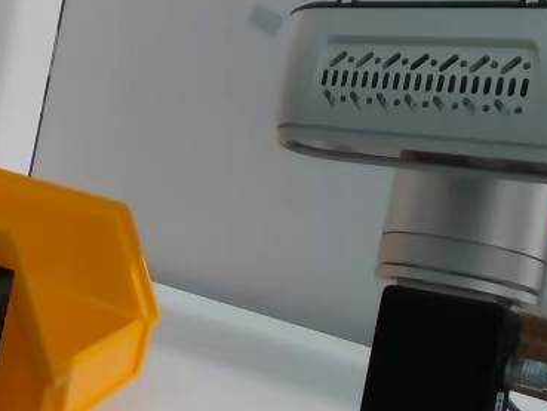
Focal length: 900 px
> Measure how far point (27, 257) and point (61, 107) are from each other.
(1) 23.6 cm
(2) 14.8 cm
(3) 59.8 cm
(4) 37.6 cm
4
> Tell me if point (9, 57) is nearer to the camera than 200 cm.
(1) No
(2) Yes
2
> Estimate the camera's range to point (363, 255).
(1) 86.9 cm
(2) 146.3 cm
1
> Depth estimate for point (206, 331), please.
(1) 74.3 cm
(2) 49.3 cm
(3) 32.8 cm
1
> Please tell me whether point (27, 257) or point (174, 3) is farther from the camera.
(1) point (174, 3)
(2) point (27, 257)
1
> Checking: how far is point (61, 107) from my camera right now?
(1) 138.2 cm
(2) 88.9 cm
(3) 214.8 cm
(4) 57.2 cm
2
